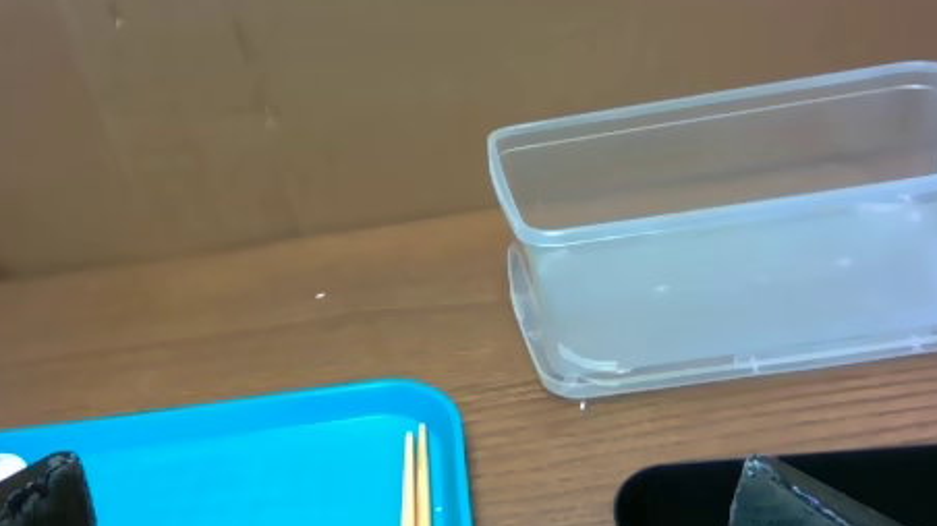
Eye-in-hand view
What's the forward offset of the teal tray located at (210, 475) from the fingertips along the tool axis? (in millimetres) Leave out the unit.
209
Where is the teal tray located at (210, 475) left-right relative to the gripper fingers, and how far? (in millimetres)
left by 110
